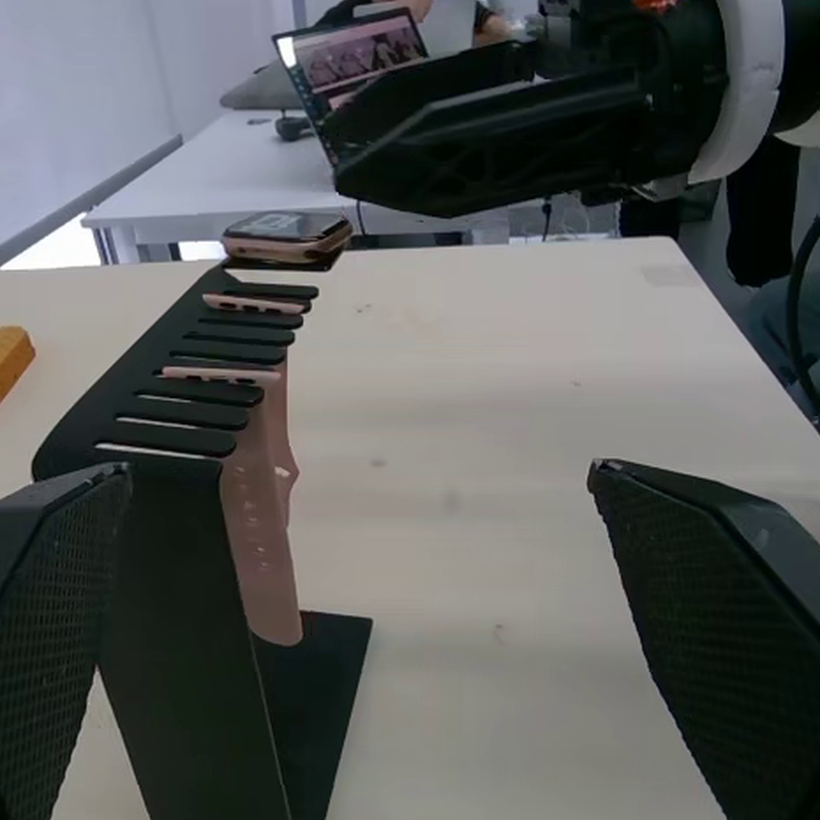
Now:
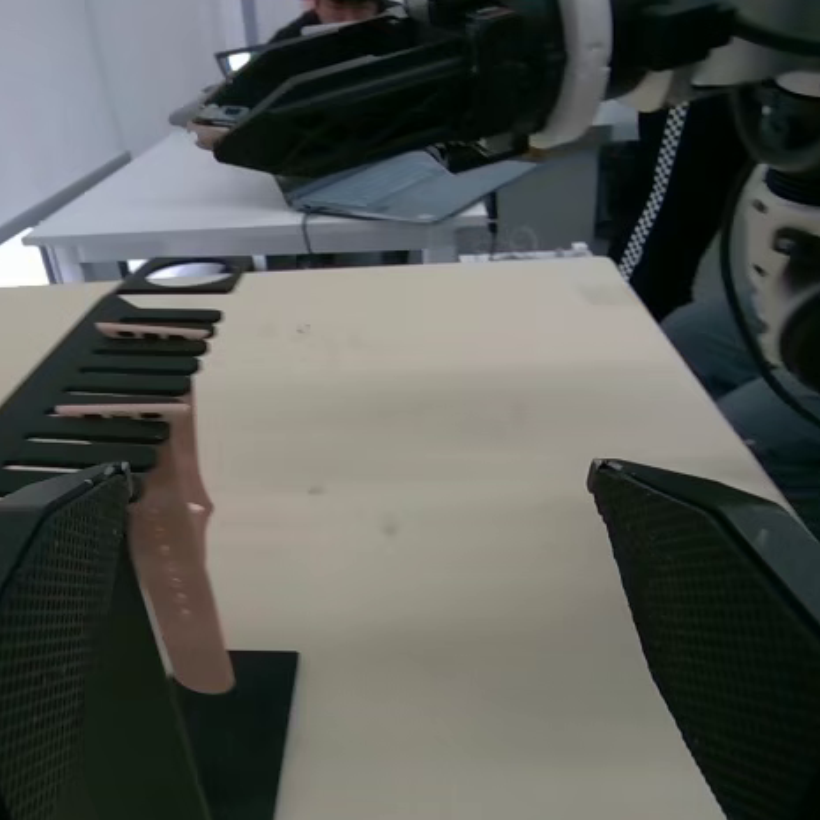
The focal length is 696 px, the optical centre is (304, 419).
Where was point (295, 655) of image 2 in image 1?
[369, 621]
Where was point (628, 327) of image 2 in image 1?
[690, 309]
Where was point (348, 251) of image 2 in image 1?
[399, 232]
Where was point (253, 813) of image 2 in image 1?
[333, 758]
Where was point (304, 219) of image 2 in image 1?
[358, 201]
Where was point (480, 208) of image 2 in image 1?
hidden
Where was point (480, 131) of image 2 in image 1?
moved
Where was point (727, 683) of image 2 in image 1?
on the gripper
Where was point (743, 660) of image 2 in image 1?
on the gripper
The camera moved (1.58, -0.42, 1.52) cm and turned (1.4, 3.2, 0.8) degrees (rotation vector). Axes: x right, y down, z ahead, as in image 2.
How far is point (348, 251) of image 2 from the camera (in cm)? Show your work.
In image 1: (399, 232)
Lens distortion: small
Without the rotation = (399, 232) rotated by (-1.4, -3.2, -0.8) degrees = (357, 250)
Shift in x = 357 − 348 = 9 px, too small to triangulate
Estimated depth ≈ 90.2 cm
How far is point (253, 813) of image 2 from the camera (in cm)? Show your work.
In image 1: (333, 758)
Lens distortion: small
Without the rotation = (333, 758) rotated by (-1.4, -3.2, -0.8) degrees = (299, 779)
Shift in x = 299 − 253 = 46 px
Pixels from centre = 299 − 304 = -5 px
Depth = (focal length × move right − pixels from centre × move ahead) ÷ shift = (696 × 1.58 − (-5) × 1.52) ÷ 46 = (1099.68 − (-7.6)) ÷ 46 = 1107.28 ÷ 46 = 24.1 cm
